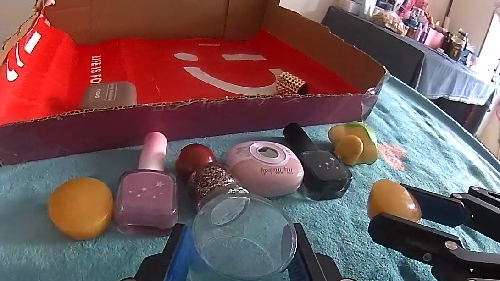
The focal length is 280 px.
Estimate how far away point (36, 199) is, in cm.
14.4
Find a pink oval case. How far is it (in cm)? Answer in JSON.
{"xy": [265, 168], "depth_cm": 17.4}
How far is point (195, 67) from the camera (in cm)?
32.1
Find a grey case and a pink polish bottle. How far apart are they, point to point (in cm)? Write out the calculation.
Grey case: at (109, 93), depth ≈ 21.2 cm
Pink polish bottle: at (147, 202), depth ≈ 14.3 cm
Offset across the image ≈ 9.6 cm
Depth offset = 21.2 - 14.3 = 6.9 cm
Distance = √(offset across the image² + depth offset²) = √(9.6² + 6.9²) = 11.8 cm
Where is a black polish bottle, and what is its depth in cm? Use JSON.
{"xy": [319, 165], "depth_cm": 19.3}
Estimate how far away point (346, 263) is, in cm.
15.3
